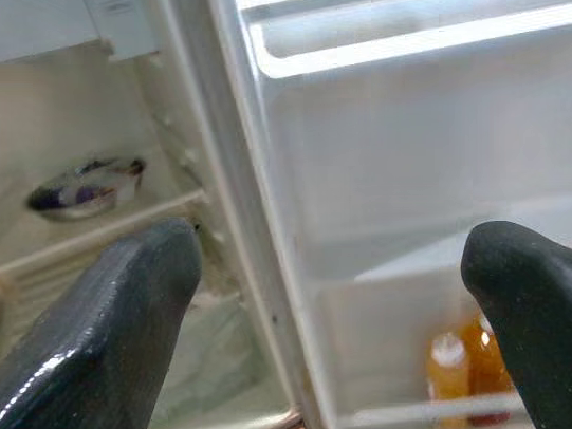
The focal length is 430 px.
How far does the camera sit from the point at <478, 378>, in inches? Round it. 21 inches
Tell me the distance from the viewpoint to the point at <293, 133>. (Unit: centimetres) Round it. 41 centimetres
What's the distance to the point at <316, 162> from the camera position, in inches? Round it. 17 inches
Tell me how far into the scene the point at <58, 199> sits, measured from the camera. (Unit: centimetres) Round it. 58 centimetres
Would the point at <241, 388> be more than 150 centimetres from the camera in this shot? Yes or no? No
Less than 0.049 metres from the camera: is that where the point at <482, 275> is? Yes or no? No
